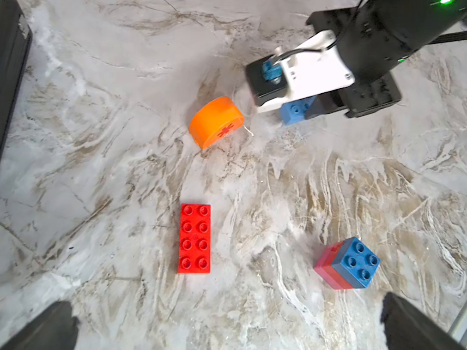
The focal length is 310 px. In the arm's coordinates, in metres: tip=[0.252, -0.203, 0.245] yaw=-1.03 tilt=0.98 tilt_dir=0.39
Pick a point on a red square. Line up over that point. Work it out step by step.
Red square: at (195, 228)
Where the gripper would land: (177, 317)
Gap right in the picture ~ 0.011 m
Gap up in the picture ~ 0.075 m
Picture right, in the arm's axes = (cos(yaw), sin(yaw)) = (cos(-1.03), sin(-1.03)) = (0.515, -0.857)
Picture up, in the arm's axes = (-sin(yaw), cos(yaw)) = (0.857, 0.515)
Move = gap right * picture right + gap up * picture up = 0.011 * (0.515, -0.857) + 0.075 * (0.857, 0.515) = (0.070, 0.029) m
Goal = tip + move = (0.252, -0.203) + (0.070, 0.029) = (0.322, -0.174) m
Length of the move = sqrt(0.070**2 + 0.029**2) = 0.076 m
Lined up before the move (within 0.02 m)? 0.076 >= 0.02, so no
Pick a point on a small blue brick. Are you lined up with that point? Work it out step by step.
Small blue brick: at (355, 262)
Where the gripper would land: (177, 317)
Gap right in the picture ~ 0.158 m
Gap up in the picture ~ 0.042 m
Picture right, in the arm's axes = (cos(yaw), sin(yaw)) = (cos(-1.03), sin(-1.03)) = (0.515, -0.857)
Picture up, in the arm's axes = (-sin(yaw), cos(yaw)) = (0.857, 0.515)
Move = gap right * picture right + gap up * picture up = 0.158 * (0.515, -0.857) + 0.042 * (0.857, 0.515) = (0.117, -0.114) m
Goal = tip + move = (0.252, -0.203) + (0.117, -0.114) = (0.369, -0.317) m
Length of the move = sqrt(0.117**2 + (-0.114)**2) = 0.163 m
Lined up (within 0.02 m)? 0.163 >= 0.02, so no
